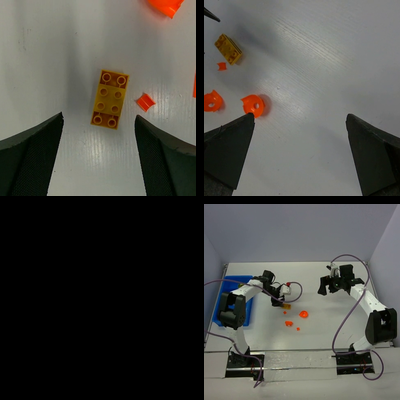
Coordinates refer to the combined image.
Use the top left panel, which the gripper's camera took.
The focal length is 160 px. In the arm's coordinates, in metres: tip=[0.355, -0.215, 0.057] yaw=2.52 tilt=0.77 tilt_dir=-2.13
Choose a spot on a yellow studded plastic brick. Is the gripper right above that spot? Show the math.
Yellow studded plastic brick: at (109, 99)
Spot straight below the gripper: (100, 111)
Error right in the picture ≈ 0.010 m
Error up in the picture ≈ 0.014 m
Picture right, in the arm's axes = (cos(yaw), sin(yaw)) = (cos(2.52), sin(2.52)) = (-0.813, 0.582)
Picture up, in the arm's axes = (-sin(yaw), cos(yaw)) = (-0.582, -0.813)
Move = error right × picture right + error up × picture up = 0.010 × (-0.813, 0.582) + 0.014 × (-0.582, -0.813) = (-0.016, -0.006) m
New position = tip + move = (0.355, -0.215) + (-0.016, -0.006) = (0.339, -0.221) m
Distance to move = √((-0.016)² + (-0.006)²) = 0.017 m
Lined up (within 0.02 m)? 0.017 < 0.02, so yes
